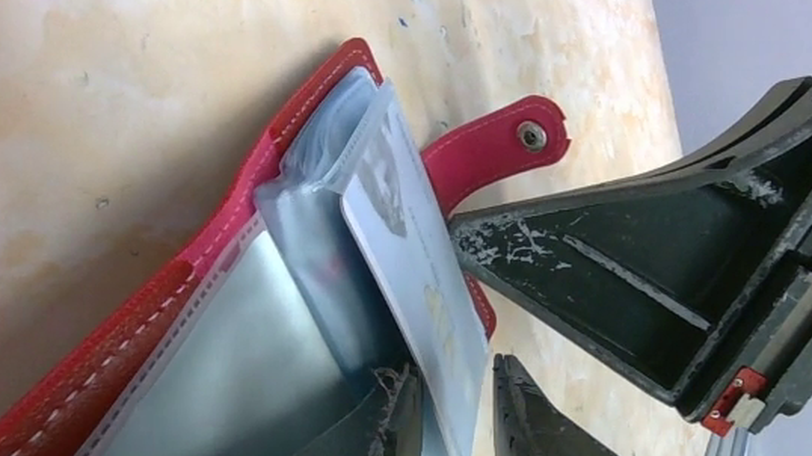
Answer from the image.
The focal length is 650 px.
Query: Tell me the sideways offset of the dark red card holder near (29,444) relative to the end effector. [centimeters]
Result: left by 6.1
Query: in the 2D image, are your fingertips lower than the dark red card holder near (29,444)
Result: no
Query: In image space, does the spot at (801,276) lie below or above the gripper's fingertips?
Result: above
